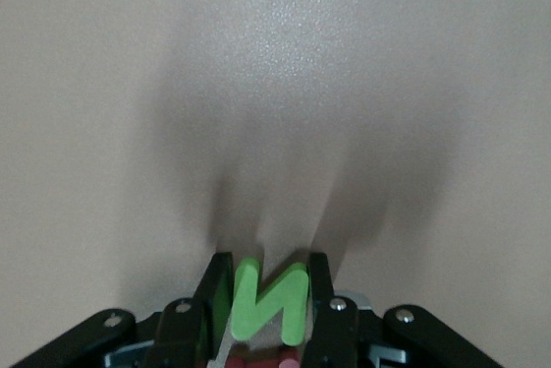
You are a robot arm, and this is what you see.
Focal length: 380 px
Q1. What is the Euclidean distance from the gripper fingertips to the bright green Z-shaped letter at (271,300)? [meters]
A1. 0.016 m

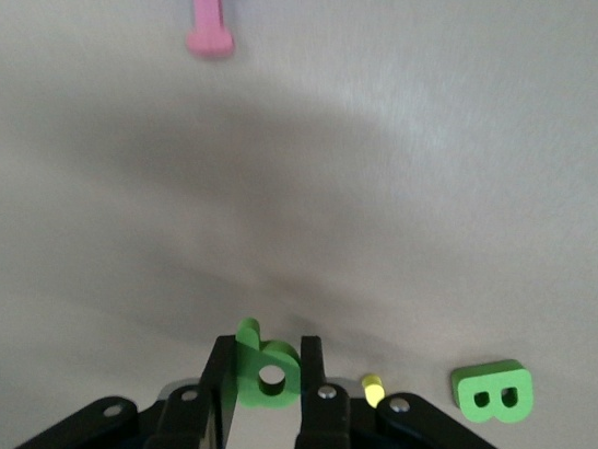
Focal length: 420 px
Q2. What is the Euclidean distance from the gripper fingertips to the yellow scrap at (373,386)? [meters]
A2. 0.073 m

